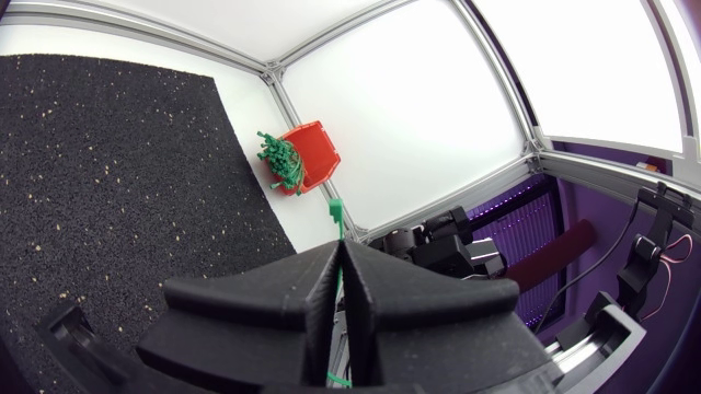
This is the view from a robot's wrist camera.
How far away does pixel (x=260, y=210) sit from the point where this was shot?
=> 47.6cm
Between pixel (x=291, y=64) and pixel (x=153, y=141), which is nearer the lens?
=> pixel (x=153, y=141)
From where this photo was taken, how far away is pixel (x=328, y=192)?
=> 87.3cm
